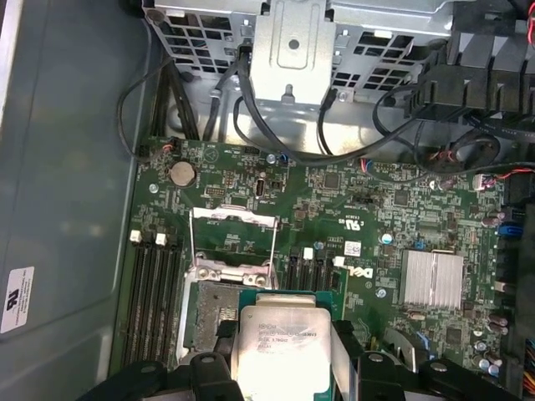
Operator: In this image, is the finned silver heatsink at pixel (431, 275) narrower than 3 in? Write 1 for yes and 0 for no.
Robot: 1
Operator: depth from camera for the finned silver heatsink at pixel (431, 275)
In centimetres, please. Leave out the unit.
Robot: 26
